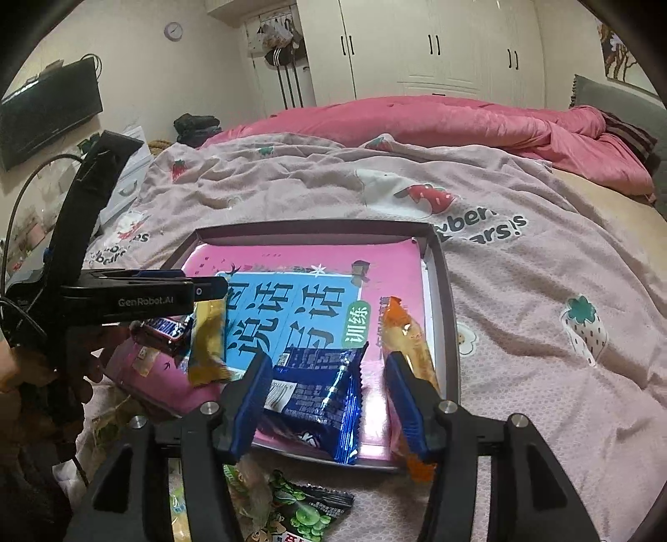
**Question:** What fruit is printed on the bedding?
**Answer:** The bedding is printed with strawberries.

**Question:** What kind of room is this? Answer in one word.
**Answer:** Bedroom

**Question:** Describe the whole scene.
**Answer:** A shallow box with a pink and blue printed surface sits on a bed, with several snack packets in and around it. Black gripper jaws with blue pads reach in from the bottom, and a hand holds another black gripper device on the left. White cabinets, a pink blanket and a wall-mounted screen are in the background.

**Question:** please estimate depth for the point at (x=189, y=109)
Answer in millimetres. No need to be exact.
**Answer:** 1657 millimetres

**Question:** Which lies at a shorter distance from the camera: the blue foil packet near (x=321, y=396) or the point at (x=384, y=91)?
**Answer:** The blue foil packet near (x=321, y=396)

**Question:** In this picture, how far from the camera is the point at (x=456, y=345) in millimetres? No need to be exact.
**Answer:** 147 millimetres

